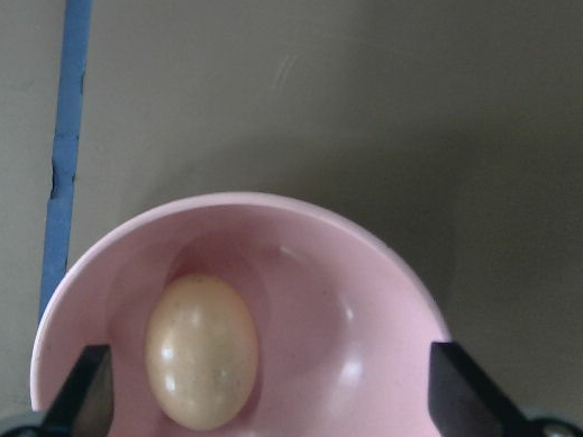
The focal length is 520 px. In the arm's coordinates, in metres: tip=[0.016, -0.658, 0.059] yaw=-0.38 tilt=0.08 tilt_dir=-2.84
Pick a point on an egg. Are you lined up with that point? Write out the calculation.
Egg: at (202, 340)
Going straight down, the gripper lands at: (265, 292)
Offset right in the picture: about -0.022 m
Offset up in the picture: about -0.008 m
Picture right, in the arm's axes = (cos(yaw), sin(yaw)) = (cos(-0.38), sin(-0.38)) = (0.929, -0.371)
Picture up, in the arm's axes = (-sin(yaw), cos(yaw)) = (0.371, 0.929)
Move = offset right * picture right + offset up * picture up = -0.022 * (0.929, -0.371) + (-0.008) * (0.371, 0.929) = (-0.023, 0.001) m
New position = tip + move = (0.016, -0.658) + (-0.023, 0.001) = (-0.007, -0.657) m
Length of the move = sqrt((-0.023)^2 + 0.001^2) = 0.023 m
Lined up (within 0.02 m)? 0.023 >= 0.02, so no
